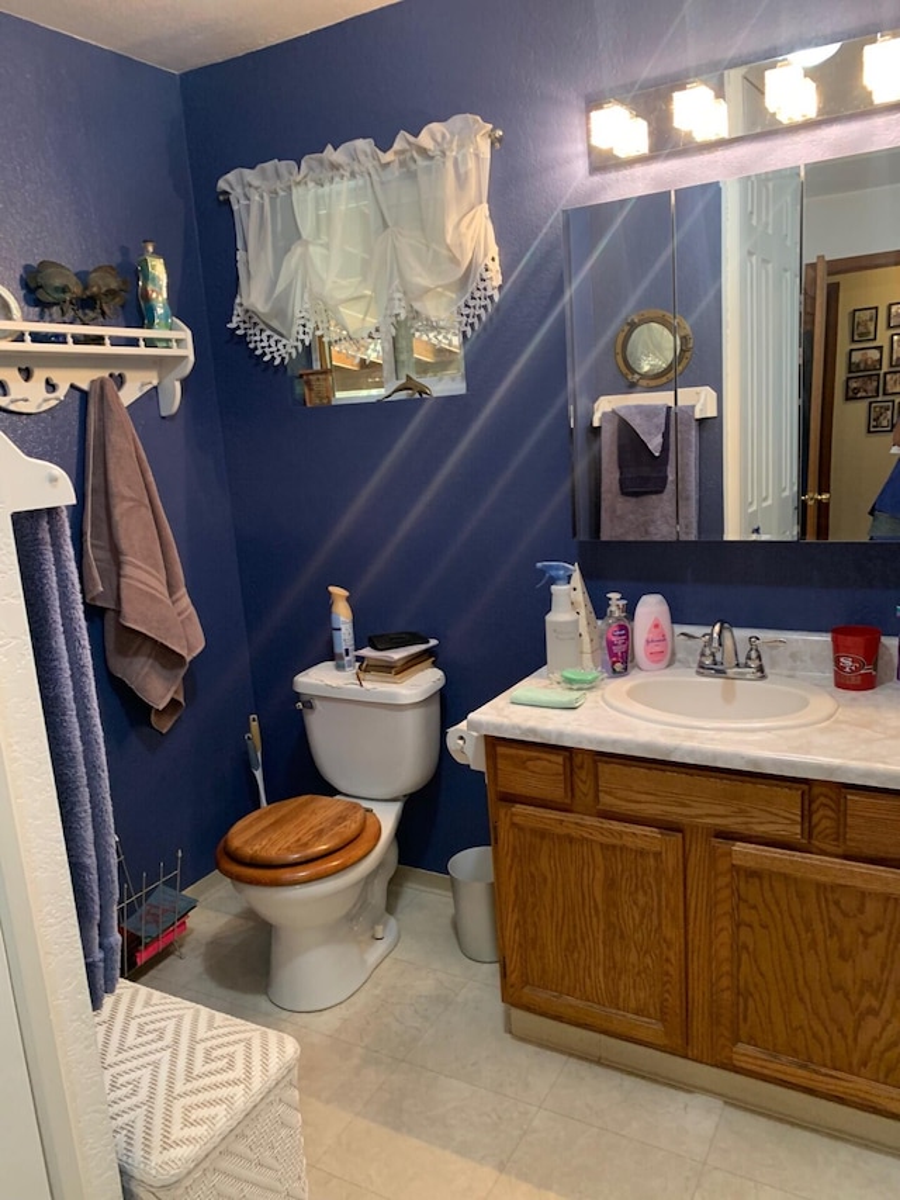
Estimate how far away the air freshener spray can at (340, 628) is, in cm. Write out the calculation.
Edge pixels: (338, 587), (345, 671)
True size ≈ 24.4 cm
Size in pixels = √((345 − 338)² + (671 − 587)²) = 84 px
Focal length ≈ 860 px
Depth = focal length × true size / size in pixels = 860 × 24.4 / 84 = 249.8 cm
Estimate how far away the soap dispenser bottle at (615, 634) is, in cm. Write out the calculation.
Edge pixels: (617, 592), (617, 676)
True size ≈ 19.9 cm
Size in pixels = 676 − 592 = 84 px
Depth = focal length × true size / size in pixels = 860 × 19.9 / 84 = 203.7 cm
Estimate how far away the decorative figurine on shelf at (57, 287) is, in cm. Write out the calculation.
Edge pixels: (53, 260), (53, 321)
True size ≈ 14.8 cm
Size in pixels = 321 − 260 = 61 px
Depth = focal length × true size / size in pixels = 860 × 14.8 / 61 = 208.7 cm
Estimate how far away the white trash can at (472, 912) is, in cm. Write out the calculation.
Edge pixels: (471, 848), (479, 963)
True size ≈ 31.1 cm
Size in pixels = √((479 − 471)² + (963 − 848)²) = 115 px
Depth = focal length × true size / size in pixels = 860 × 31.1 / 115 = 232.6 cm
